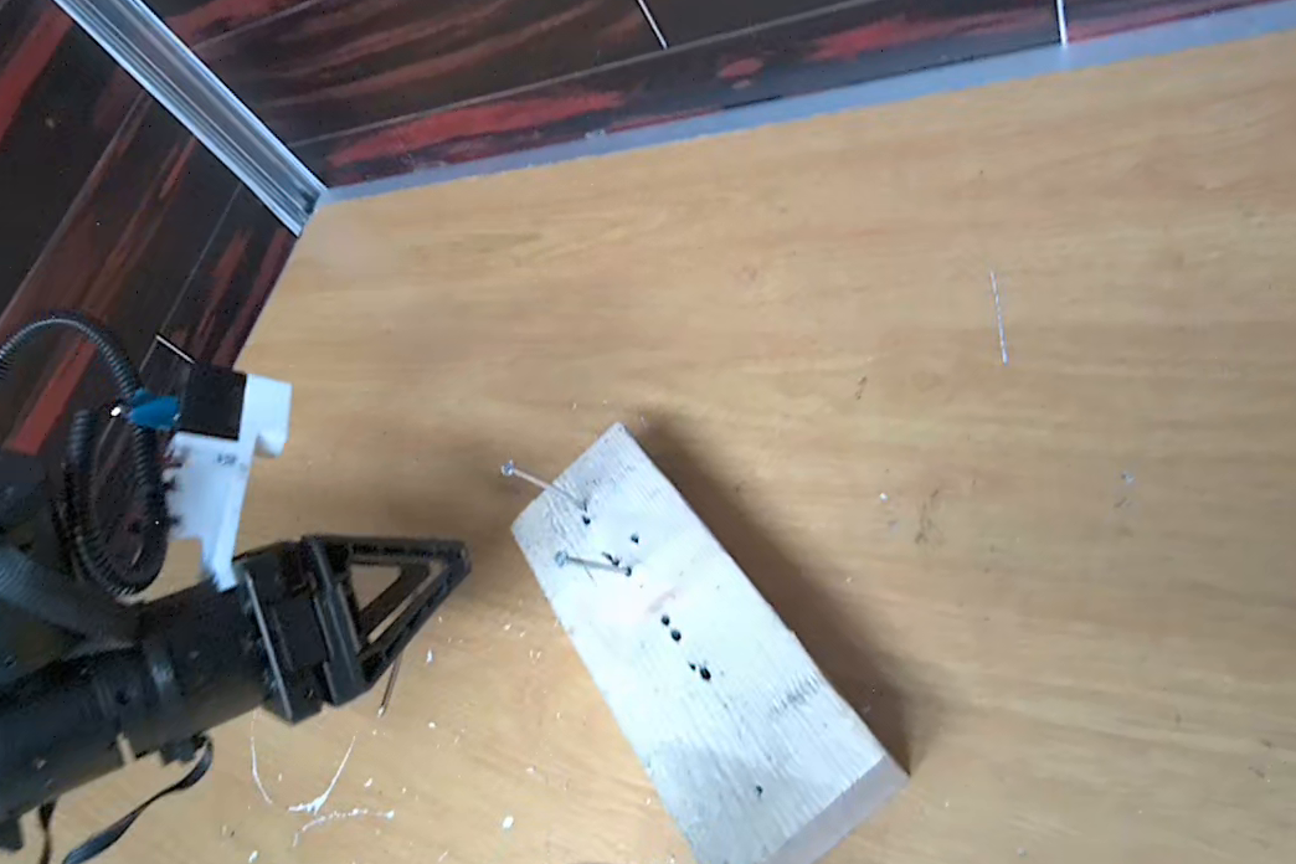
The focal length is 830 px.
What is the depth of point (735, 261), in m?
0.490
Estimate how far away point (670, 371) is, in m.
0.479
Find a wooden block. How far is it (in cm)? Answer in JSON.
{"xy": [771, 770], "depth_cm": 31.3}
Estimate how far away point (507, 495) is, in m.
0.504
